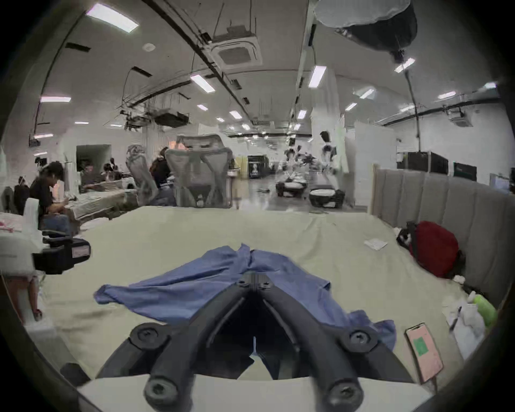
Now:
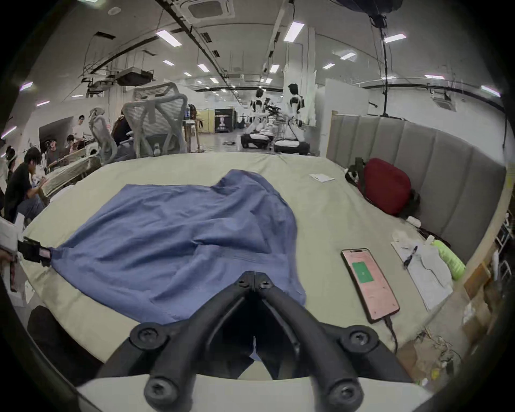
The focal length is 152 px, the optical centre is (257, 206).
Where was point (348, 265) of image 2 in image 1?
[410, 342]
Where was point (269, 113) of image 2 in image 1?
[303, 162]
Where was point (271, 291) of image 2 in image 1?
on the gripper
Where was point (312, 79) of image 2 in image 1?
[340, 123]
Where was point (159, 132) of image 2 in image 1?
[203, 184]
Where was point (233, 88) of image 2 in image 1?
[264, 134]
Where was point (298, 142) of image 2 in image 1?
[333, 190]
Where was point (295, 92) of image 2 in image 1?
[327, 139]
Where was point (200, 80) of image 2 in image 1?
[232, 126]
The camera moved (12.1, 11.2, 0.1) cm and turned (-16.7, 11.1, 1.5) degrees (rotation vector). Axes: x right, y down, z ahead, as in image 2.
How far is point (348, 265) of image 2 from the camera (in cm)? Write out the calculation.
In image 1: (410, 342)
Lens distortion: too large to triangulate
Estimated depth ≈ 24.4 cm
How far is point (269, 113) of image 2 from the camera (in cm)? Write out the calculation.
In image 1: (303, 162)
Lens distortion: too large to triangulate
Estimated depth ≈ 306.6 cm
